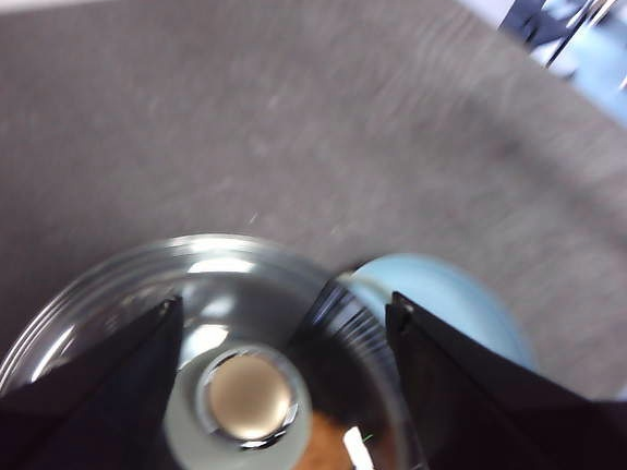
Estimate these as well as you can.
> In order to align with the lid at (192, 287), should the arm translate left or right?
left
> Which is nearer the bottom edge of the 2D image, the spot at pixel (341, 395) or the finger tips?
The spot at pixel (341, 395) is closer to the bottom edge than the finger tips.
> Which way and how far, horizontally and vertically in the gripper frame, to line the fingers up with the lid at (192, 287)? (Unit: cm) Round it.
Aligning the claw with the lid at (192, 287) in the gripper's frame takes 7 centimeters to the left and 10 centimeters down.
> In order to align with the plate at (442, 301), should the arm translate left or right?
right
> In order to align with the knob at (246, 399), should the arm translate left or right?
left
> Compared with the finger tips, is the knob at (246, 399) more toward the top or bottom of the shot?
The knob at (246, 399) is nearer the bottom of the shot than the finger tips.
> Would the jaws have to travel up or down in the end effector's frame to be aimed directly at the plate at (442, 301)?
It's down in the gripper's frame.
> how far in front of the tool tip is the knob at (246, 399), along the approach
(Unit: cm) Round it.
It's 6 centimeters.
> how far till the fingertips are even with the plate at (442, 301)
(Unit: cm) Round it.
Roughly 33 centimeters ahead of the tips.
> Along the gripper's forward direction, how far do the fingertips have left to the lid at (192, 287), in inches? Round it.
8 inches in the pointing direction.
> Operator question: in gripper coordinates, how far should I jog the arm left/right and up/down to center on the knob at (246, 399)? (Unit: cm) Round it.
Shift 2 centimeters to the left and 9 centimeters down.
